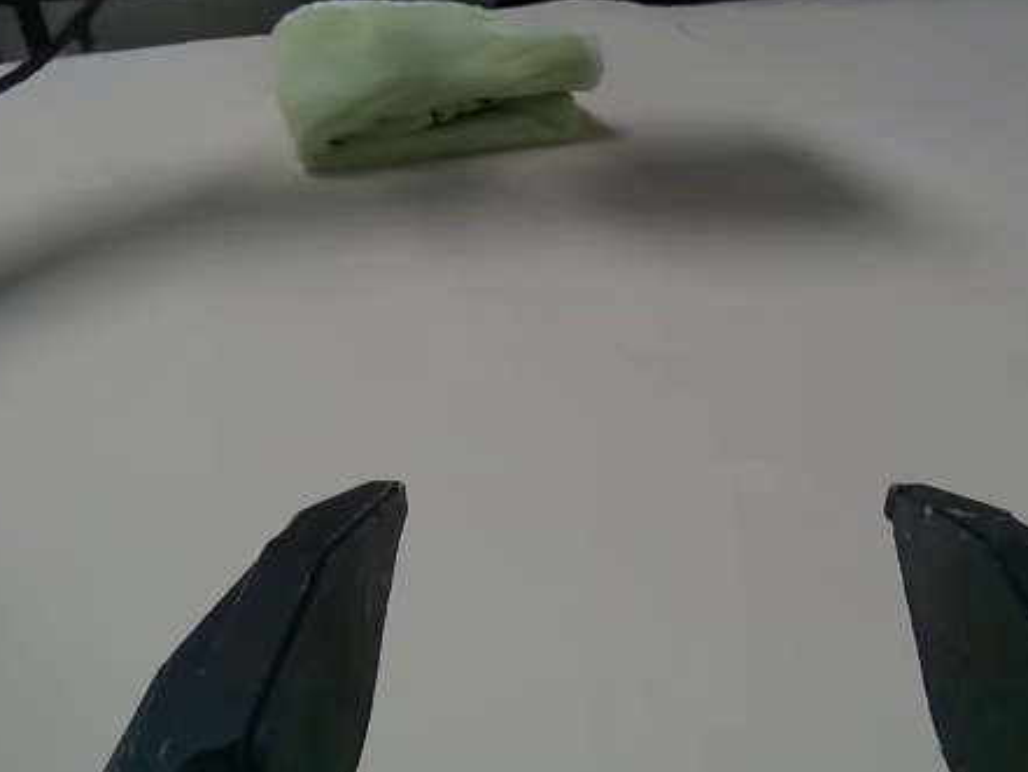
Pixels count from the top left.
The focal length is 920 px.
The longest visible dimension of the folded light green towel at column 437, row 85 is 18.4 centimetres.
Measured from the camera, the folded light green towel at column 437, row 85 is 49.5 centimetres away.
